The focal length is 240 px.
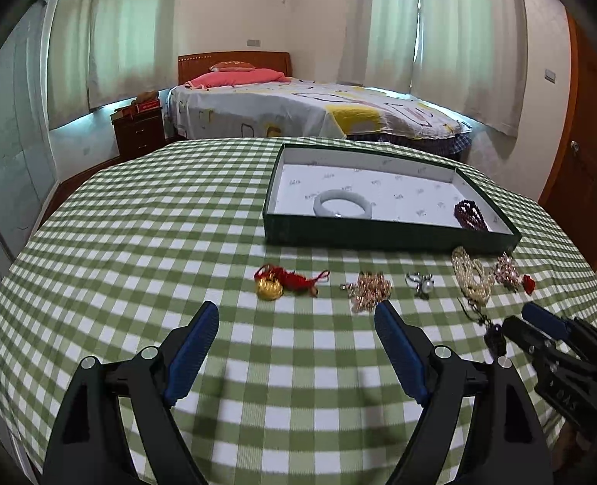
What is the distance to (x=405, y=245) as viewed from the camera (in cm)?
22.3

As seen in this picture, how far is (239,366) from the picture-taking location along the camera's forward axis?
13.5 centimetres

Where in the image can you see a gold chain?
(368,289)

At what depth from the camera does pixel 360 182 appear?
339 mm

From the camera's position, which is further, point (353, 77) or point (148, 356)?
point (353, 77)

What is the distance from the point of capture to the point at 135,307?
0.158 m

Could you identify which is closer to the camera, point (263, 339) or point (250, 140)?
point (263, 339)

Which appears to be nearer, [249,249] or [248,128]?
[249,249]

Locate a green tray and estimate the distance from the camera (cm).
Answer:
[389,234], 21.2 cm

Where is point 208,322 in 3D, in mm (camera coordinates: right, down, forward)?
(-41, 36, 98)

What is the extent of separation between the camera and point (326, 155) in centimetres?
36.9

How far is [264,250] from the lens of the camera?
0.220 m

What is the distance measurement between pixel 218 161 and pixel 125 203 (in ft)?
0.582

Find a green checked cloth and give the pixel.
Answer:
(143, 233)

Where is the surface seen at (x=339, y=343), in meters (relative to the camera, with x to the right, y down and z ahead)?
(0.028, 0.070, 0.153)

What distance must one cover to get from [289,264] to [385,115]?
705mm

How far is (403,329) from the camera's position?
0.086 meters

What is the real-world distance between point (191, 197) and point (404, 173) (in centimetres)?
34.6

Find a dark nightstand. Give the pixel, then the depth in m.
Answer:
(137, 131), 1.485 m

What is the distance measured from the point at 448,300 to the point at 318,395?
0.143 meters

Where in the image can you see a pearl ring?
(421, 283)

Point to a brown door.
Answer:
[578, 156]

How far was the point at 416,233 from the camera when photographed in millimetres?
210
